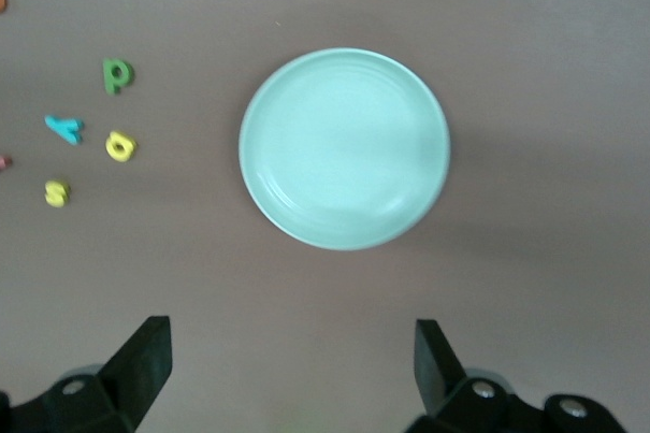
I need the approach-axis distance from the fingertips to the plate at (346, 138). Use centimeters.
26.0 cm more.
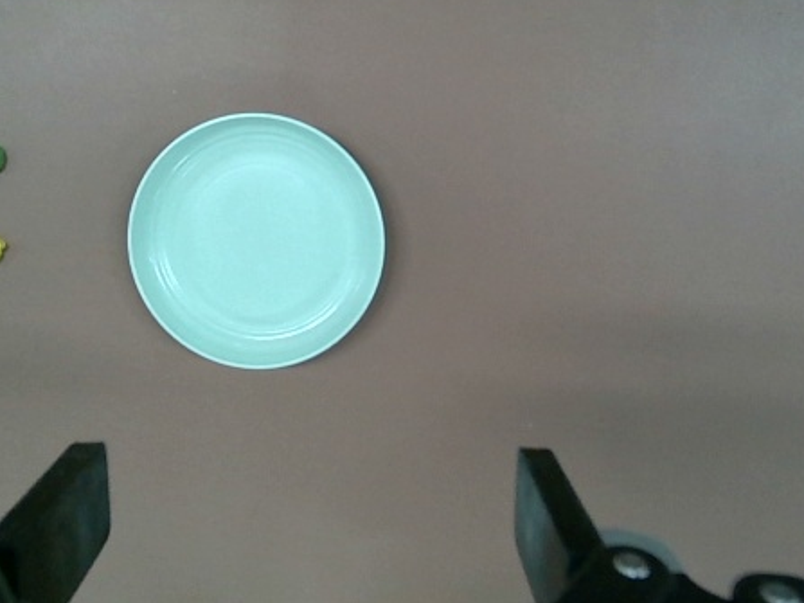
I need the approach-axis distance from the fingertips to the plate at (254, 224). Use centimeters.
39.5 cm more.
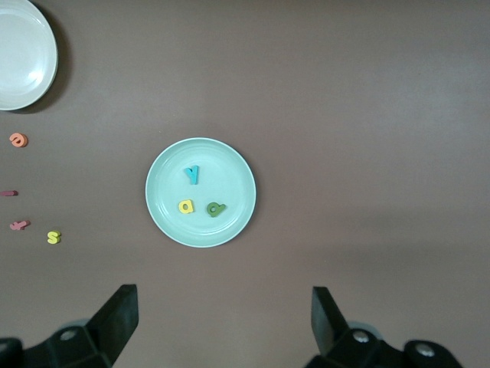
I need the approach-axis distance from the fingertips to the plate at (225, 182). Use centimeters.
38.7 cm more.
